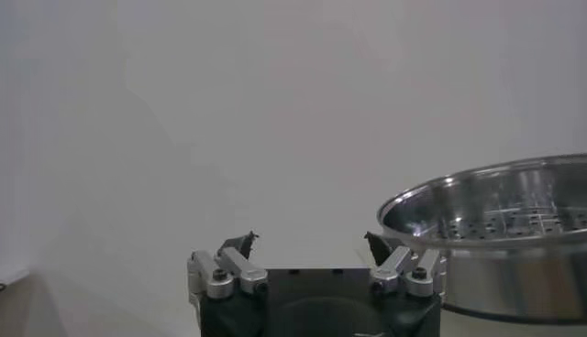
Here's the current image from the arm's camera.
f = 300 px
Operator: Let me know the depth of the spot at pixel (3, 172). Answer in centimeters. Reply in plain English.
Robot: From where the picture was taken, the spot at pixel (3, 172) is about 58.5cm away.
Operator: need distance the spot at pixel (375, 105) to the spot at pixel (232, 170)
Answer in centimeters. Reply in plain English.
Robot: The straight-line distance between the spot at pixel (375, 105) and the spot at pixel (232, 170) is 32.8cm.
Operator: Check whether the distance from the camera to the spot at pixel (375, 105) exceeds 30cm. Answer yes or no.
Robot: Yes
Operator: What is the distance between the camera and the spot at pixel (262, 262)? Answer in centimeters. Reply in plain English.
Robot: Looking through the camera, the spot at pixel (262, 262) is about 65.4cm away.
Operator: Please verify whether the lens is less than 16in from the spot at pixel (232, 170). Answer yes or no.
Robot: No
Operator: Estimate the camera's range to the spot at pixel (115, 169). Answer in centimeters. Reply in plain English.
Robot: The spot at pixel (115, 169) is at a depth of 60.5cm.
